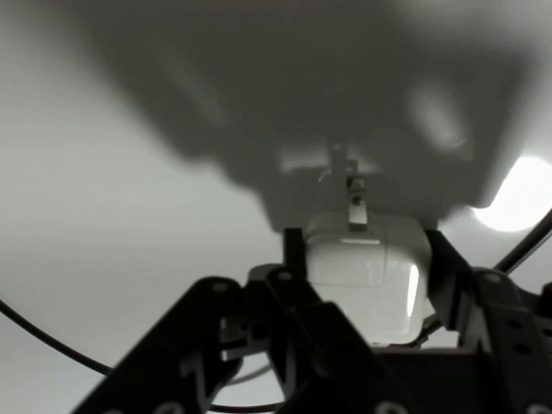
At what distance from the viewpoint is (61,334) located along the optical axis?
0.255 metres

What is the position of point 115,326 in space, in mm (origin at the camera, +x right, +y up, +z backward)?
(-91, -68, -242)

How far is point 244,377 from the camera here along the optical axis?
0.240 metres

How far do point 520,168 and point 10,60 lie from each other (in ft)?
0.657

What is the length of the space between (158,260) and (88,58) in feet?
0.316

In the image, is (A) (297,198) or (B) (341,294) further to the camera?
(A) (297,198)

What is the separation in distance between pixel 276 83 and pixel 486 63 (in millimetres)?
71

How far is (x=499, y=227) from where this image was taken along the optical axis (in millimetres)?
166

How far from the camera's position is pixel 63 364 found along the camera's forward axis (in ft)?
0.889

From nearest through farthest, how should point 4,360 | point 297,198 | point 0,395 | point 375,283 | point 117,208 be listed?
point 375,283 < point 297,198 < point 117,208 < point 4,360 < point 0,395

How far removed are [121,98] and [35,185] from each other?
0.223ft

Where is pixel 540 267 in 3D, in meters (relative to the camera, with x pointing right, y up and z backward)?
(0.109, -0.025, -0.171)

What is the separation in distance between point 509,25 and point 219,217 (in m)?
0.131

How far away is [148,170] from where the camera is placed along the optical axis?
0.605ft

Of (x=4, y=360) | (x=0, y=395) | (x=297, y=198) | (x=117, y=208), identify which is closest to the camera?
(x=297, y=198)

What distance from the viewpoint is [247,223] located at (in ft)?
0.618

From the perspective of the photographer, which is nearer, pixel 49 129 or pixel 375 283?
pixel 375 283

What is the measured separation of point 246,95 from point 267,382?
0.537 feet

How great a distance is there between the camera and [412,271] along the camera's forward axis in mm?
148

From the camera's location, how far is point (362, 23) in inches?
5.49

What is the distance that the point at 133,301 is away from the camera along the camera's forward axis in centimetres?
22.9

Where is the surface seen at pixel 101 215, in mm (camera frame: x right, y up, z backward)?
(-82, -4, -203)

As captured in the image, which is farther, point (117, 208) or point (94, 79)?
point (117, 208)
